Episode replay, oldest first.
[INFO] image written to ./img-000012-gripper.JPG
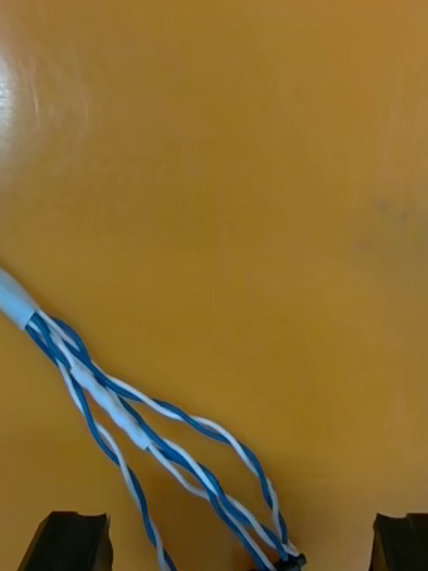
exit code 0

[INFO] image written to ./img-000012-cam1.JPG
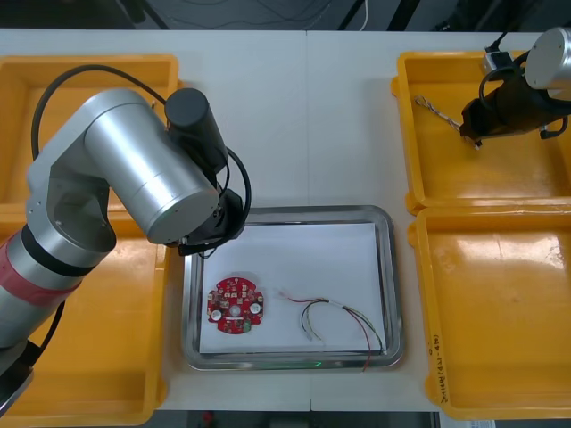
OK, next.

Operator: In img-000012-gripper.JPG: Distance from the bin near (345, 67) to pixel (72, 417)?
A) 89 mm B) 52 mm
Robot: A
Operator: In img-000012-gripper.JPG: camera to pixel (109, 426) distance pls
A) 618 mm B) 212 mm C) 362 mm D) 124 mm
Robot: D
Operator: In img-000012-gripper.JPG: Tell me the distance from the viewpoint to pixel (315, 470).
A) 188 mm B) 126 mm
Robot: B
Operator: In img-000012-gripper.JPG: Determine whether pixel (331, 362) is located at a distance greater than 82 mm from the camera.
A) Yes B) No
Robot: A
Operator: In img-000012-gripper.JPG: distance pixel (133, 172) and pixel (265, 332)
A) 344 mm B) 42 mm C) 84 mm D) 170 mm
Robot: B
